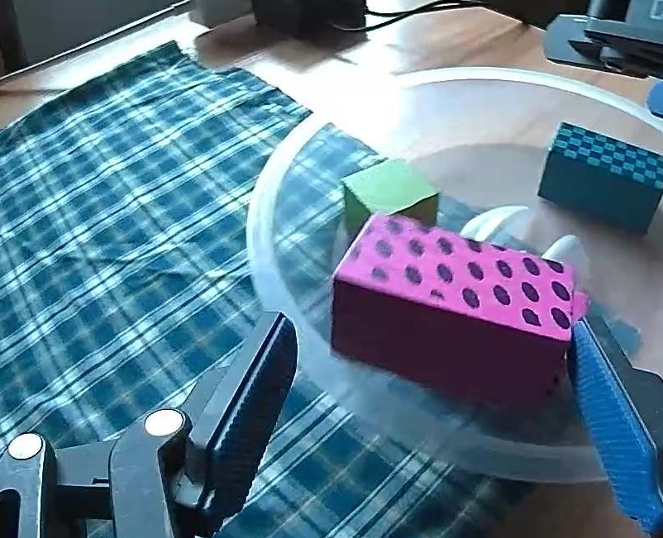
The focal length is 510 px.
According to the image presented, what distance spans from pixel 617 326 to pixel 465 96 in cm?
14.9

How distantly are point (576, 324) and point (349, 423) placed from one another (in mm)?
93

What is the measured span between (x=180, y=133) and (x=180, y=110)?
28mm

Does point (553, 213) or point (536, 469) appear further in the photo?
point (553, 213)

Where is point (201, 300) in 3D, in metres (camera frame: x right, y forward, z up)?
(-0.055, 0.211, -0.014)

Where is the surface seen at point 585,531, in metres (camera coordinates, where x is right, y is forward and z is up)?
(0.077, 0.136, -0.090)

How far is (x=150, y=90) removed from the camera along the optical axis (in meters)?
0.325

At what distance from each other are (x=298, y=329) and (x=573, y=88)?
0.206 metres

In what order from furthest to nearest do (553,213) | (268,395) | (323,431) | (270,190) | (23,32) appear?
(23,32) > (553,213) > (270,190) > (323,431) > (268,395)

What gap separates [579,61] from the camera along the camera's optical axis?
0.146m

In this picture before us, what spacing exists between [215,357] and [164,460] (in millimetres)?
120

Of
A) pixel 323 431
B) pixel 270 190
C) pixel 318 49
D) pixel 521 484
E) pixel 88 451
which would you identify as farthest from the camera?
pixel 318 49

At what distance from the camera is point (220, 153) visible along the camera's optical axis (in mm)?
274

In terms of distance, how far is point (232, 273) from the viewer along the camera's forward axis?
0.219 meters

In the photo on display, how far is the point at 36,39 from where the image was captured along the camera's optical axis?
1.849ft

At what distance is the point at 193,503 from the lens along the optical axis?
0.070 meters

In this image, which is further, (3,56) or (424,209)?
(3,56)

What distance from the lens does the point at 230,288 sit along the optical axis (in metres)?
0.214

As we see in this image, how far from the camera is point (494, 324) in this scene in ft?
0.344

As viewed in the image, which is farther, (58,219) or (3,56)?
(3,56)

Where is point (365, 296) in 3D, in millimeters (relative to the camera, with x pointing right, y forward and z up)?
(8, 113, -6)

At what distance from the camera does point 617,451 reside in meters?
0.074

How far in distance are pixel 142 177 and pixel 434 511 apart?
0.218 m
